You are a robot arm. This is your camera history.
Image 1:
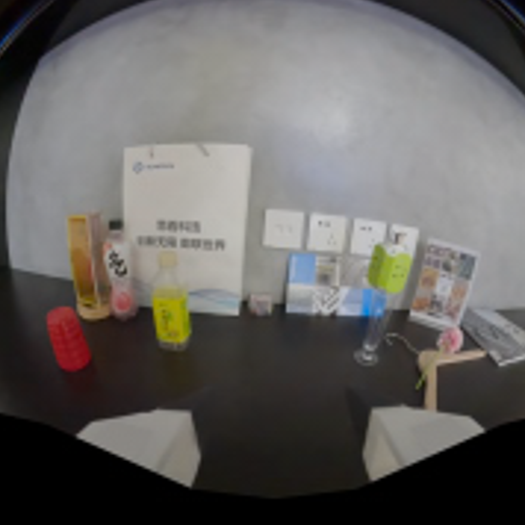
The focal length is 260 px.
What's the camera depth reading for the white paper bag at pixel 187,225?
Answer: ~0.486 m.
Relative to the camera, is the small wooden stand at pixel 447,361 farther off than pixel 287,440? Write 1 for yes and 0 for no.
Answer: 1
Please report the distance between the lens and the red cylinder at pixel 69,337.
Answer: ~0.297 m.
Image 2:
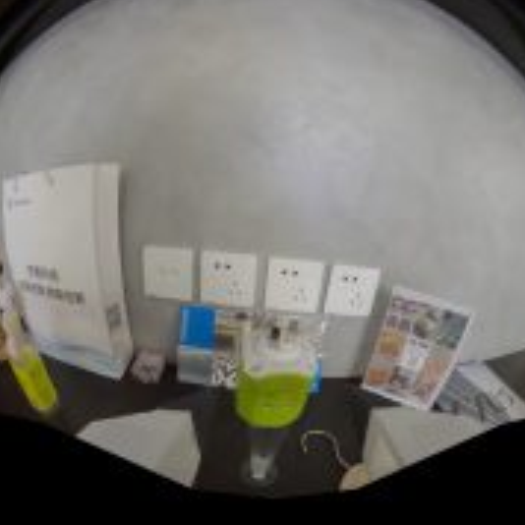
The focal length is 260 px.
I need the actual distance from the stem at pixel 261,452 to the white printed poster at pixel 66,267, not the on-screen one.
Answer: ~0.357 m.
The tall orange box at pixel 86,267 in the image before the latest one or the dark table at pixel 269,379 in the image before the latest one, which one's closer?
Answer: The dark table.
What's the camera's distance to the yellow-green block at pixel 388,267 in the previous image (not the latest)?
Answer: ~0.345 m.
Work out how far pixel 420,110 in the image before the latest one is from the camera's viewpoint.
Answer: ~0.482 m.
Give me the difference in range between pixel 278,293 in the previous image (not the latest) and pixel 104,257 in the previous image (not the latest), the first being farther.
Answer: ~0.183 m.
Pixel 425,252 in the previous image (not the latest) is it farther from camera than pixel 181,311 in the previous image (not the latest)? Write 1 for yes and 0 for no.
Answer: 1
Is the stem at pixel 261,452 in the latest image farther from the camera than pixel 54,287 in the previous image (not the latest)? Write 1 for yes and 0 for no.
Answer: 0
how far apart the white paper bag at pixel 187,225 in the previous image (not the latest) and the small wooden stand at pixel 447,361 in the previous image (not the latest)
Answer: ~0.583 m.
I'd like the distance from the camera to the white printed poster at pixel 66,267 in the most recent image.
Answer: ~0.300 m.
